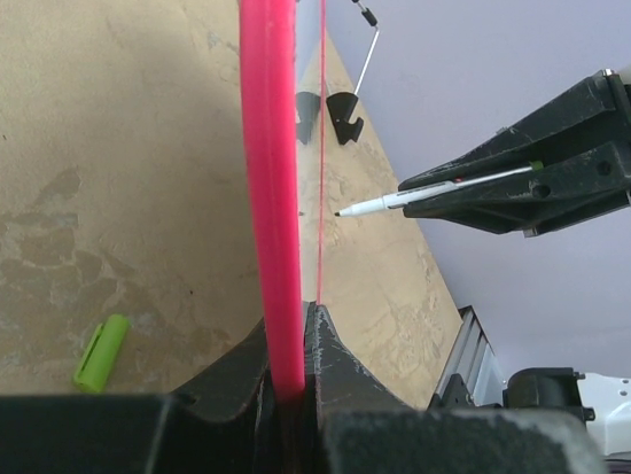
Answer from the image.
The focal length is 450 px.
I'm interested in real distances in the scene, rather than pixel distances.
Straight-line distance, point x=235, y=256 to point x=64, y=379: 6.0 in.
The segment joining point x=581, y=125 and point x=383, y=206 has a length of 4.7 in.
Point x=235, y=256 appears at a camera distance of 13.6 in.
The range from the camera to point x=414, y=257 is 25.8 in.
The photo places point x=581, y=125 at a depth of 9.5 in.
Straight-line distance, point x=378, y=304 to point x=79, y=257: 13.2 in.
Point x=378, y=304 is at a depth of 20.0 in.
